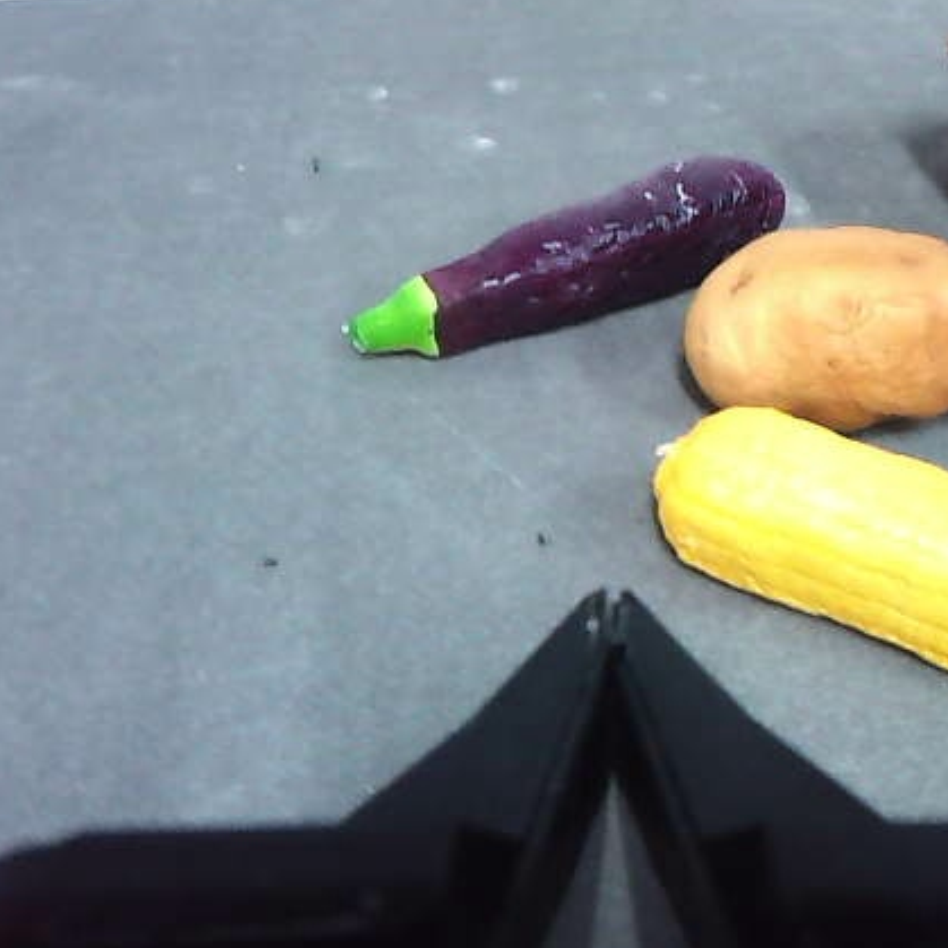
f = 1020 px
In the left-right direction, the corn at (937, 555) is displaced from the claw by 7.3 cm right.
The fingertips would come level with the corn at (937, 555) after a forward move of 9.0 cm.
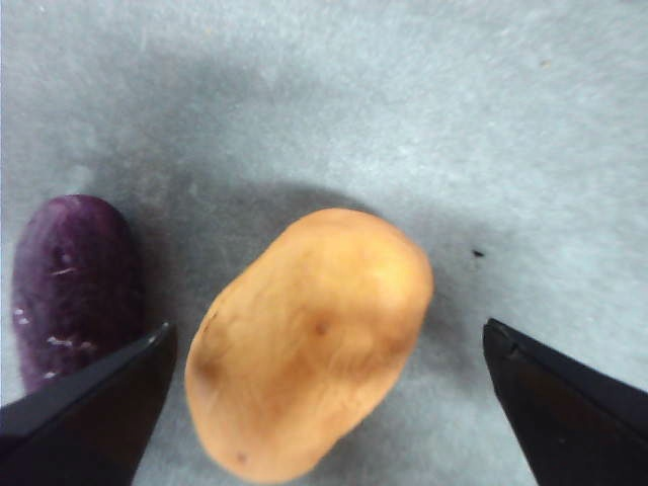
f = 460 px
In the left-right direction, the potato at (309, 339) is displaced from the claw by 0.6 cm left.
